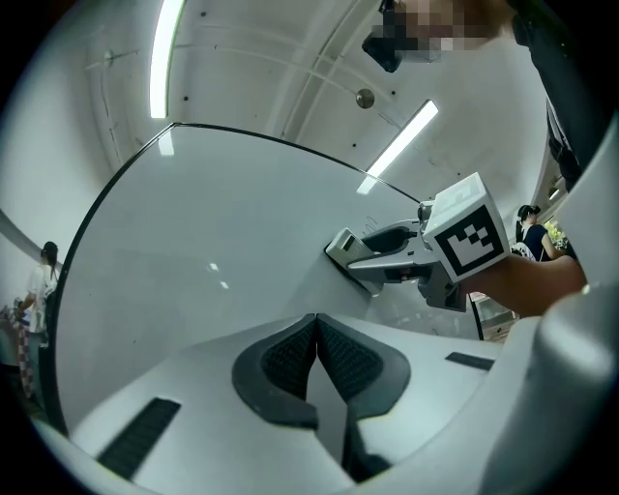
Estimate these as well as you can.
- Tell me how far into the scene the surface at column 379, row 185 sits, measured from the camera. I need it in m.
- 0.527 m
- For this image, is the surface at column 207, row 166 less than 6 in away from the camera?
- No
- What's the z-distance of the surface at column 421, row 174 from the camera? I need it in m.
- 2.198 m
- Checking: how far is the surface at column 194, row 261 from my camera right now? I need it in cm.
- 16.2 cm
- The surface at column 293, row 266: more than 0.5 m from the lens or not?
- No
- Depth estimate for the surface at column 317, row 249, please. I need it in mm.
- 247 mm
